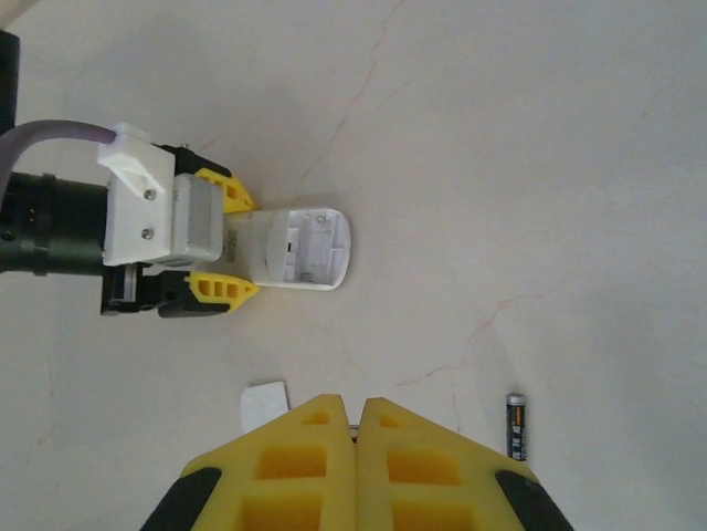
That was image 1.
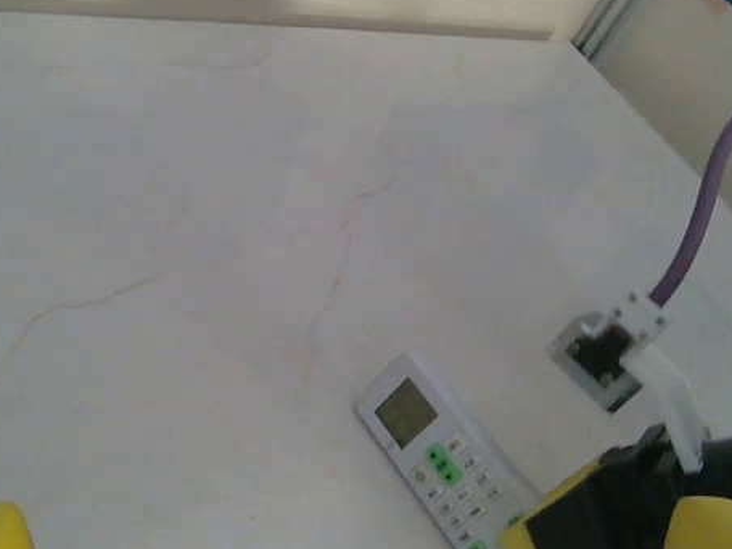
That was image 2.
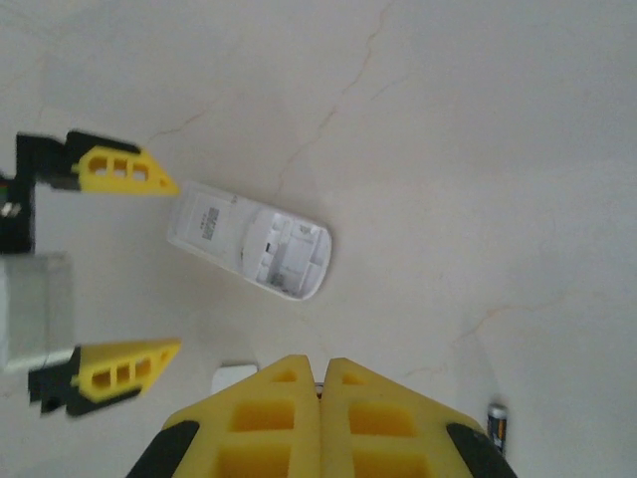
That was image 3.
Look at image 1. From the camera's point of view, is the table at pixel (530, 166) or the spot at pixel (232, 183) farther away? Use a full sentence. Comparing how far the spot at pixel (232, 183) and the table at pixel (530, 166) are from the camera, the farther is the spot at pixel (232, 183).
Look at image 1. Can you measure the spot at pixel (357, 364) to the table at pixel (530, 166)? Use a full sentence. Between the spot at pixel (357, 364) and the table at pixel (530, 166), the distance is 0.160 m.
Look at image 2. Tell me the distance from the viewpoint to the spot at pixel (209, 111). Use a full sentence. The scene depth at the spot at pixel (209, 111) is 0.499 m.
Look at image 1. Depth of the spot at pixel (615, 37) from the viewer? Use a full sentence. From the lens, the spot at pixel (615, 37) is about 0.223 m away.
